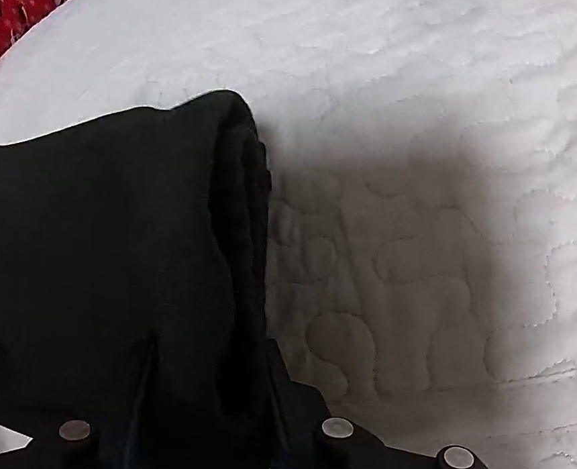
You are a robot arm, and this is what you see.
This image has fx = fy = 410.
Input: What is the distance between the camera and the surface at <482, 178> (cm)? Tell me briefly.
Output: Estimated at 11.3 cm.
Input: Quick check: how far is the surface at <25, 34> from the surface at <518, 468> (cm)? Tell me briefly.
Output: Looks like 70.2 cm.
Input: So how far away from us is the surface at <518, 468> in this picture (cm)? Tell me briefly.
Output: Roughly 8.7 cm from the viewpoint.
